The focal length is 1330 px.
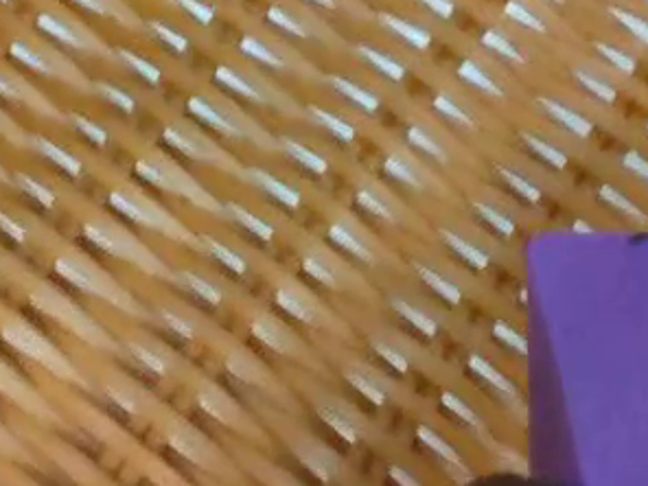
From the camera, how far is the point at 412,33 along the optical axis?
19.1 cm

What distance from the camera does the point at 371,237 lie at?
0.183 m

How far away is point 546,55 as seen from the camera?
0.190m

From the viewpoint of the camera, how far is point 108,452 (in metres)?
0.174

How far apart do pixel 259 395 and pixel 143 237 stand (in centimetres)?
2.7

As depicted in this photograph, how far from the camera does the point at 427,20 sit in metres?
0.191

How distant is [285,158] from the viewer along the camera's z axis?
0.611 feet

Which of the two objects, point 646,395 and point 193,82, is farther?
point 193,82

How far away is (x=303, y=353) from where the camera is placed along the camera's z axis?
17.9cm

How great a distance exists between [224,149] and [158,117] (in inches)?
0.42

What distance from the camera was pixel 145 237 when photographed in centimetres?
18.3

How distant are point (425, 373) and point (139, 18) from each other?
0.215ft

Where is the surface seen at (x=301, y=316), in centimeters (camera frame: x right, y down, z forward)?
(-0.3, 1.0, 18.0)

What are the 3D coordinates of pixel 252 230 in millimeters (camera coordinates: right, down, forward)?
(-10, -2, 184)

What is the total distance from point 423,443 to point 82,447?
45mm

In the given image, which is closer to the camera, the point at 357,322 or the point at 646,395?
the point at 646,395

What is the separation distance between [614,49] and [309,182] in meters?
0.046

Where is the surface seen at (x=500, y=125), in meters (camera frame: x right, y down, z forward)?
(0.024, -0.016, 0.188)

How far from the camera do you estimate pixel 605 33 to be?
0.191 meters

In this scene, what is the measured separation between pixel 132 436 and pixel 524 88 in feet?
0.237
